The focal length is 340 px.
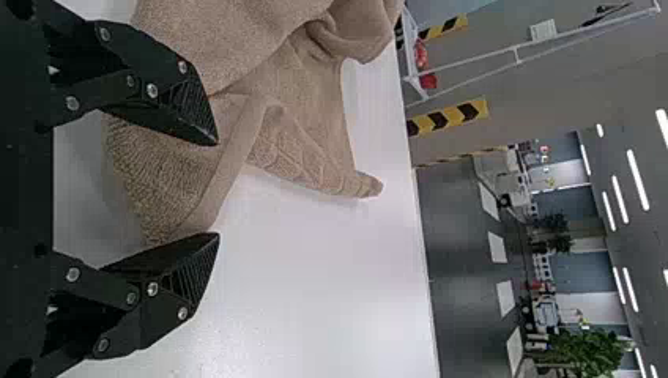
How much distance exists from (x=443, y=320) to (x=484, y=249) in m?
2.742

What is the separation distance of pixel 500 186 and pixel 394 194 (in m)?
8.184

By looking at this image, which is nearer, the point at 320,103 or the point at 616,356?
the point at 320,103

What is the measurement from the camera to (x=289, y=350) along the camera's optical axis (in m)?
0.255

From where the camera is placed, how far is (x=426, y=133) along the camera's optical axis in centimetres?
232.8

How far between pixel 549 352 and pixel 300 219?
8.816m

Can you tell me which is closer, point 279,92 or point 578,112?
point 279,92

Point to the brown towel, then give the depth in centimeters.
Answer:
(260, 48), 26.9 centimeters

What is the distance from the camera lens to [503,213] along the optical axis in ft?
28.298

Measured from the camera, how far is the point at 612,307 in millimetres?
11145

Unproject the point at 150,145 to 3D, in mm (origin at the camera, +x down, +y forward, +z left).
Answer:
(-24, 195, 108)

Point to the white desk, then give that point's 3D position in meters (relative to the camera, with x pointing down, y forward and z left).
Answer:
[314,292], at (0.090, 0.295, 0.021)

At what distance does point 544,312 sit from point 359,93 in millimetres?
9287

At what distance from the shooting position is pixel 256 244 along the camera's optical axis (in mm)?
250

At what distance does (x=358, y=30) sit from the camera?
1.165ft

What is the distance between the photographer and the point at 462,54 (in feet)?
7.125

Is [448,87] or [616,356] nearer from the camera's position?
[448,87]

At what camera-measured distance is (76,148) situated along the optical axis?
17.1cm

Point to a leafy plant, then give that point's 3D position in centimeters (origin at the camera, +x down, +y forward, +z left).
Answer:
[586,355], at (342.7, 692.2, -505.7)

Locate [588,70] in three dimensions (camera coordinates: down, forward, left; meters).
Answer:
(-0.615, 1.773, -1.304)
